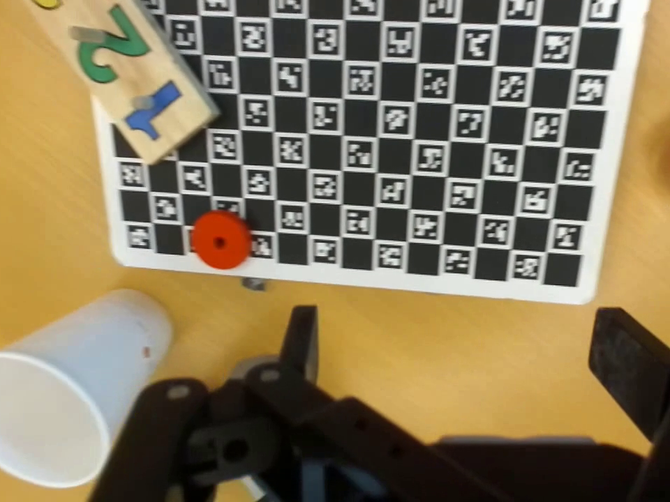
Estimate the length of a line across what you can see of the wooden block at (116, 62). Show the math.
Physical size ≈ 5.4 cm
Edge pixels: (86, 85), (162, 29)
Size in the image = √((162 - 86)² + (85 - 29)²) = 94 px
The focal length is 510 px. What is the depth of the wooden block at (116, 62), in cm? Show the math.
Distance = focal length · physical size / size in the image = 510 · 5.4 / 94 = 29.3 cm
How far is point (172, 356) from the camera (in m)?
0.383
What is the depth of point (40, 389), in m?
0.327
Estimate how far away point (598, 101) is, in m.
0.267
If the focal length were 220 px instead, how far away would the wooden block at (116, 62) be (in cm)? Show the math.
Distance = focal length · physical size / size in the image = 220 · 5.4 / 94 = 12.6 cm
